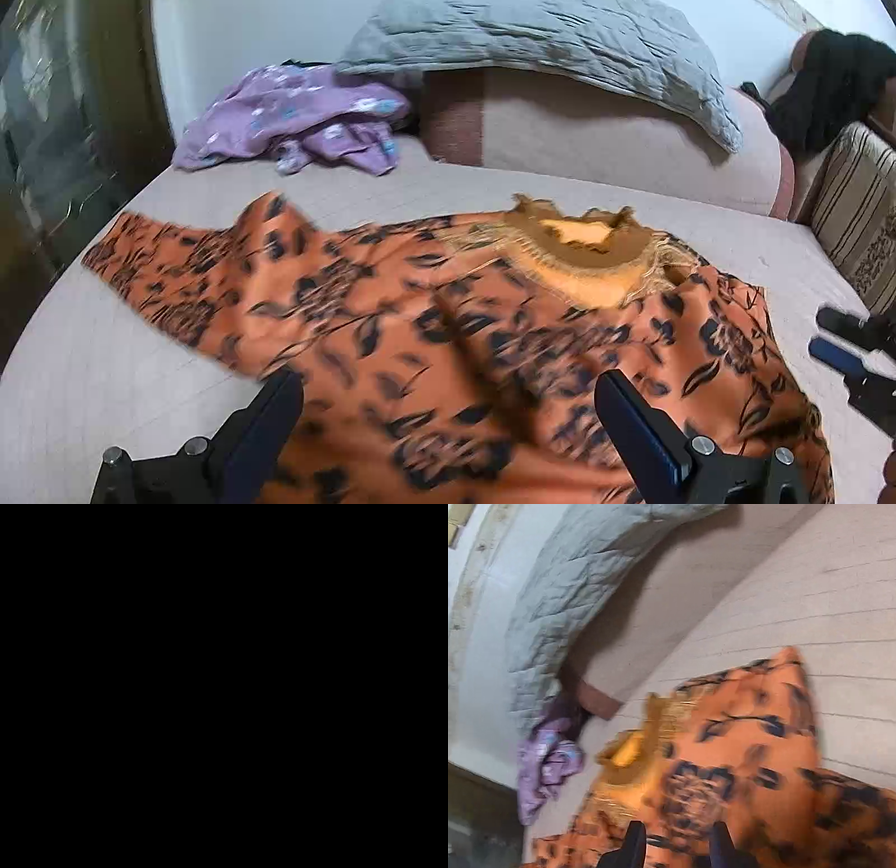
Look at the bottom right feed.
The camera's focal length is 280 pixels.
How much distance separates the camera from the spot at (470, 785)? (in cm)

The spot at (470, 785) sits about 102.8cm away.

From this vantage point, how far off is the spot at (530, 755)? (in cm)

I'd estimate 59.9cm.

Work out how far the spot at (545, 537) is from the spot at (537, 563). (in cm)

Estimated: 10.7cm.

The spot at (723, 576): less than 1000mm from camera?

yes

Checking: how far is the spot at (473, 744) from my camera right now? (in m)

Somewhere near 1.111m.

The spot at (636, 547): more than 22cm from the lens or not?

yes

